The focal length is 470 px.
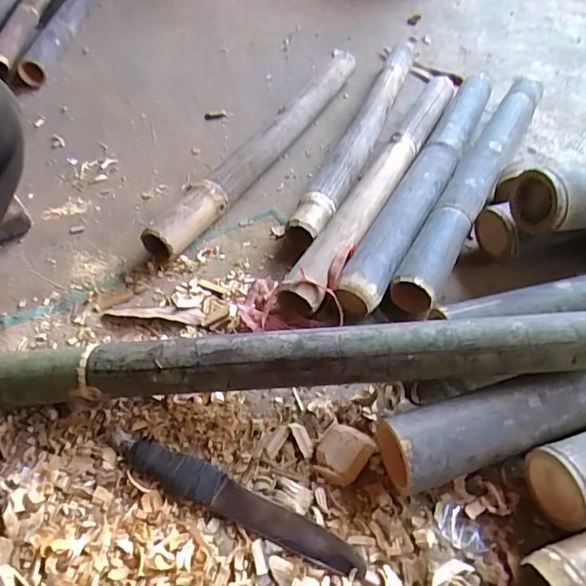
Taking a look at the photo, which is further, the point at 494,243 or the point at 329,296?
the point at 494,243

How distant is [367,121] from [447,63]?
1.316ft

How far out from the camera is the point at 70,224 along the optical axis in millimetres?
746

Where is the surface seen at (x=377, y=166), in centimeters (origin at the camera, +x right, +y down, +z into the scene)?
(13.2, -19.8, 74.1)

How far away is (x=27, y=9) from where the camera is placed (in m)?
1.137

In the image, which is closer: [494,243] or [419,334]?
[419,334]

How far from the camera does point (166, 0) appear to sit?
1.275 meters

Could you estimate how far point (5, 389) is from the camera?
503 mm

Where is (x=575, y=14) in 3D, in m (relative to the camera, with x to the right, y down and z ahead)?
(0.757, -0.748, 1.267)

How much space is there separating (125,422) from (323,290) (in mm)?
276

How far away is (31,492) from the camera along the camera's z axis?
1.558 ft

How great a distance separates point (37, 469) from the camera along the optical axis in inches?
19.29

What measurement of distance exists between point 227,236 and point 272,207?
0.319 ft

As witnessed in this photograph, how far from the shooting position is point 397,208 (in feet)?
2.229

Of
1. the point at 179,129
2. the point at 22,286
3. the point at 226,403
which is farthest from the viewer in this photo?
the point at 179,129

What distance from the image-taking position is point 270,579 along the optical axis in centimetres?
42.9

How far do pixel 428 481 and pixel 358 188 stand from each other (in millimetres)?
431

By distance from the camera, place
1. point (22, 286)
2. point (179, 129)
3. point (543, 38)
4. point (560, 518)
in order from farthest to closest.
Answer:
point (543, 38) > point (179, 129) > point (22, 286) > point (560, 518)

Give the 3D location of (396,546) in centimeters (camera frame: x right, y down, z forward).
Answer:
(9.8, 24.1, 44.8)

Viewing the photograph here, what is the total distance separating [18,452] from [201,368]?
0.736ft

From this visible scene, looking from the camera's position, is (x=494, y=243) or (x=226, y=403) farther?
(x=494, y=243)

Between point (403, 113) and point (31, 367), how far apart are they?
0.772 metres

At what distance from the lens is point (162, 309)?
2.043ft
